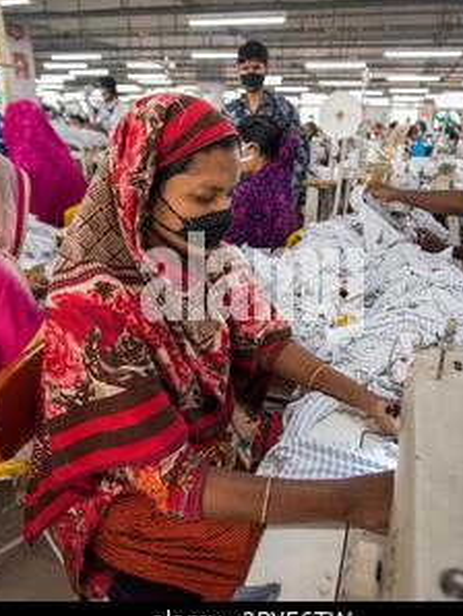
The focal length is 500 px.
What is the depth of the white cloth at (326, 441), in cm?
119.3
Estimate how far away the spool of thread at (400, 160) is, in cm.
655.1
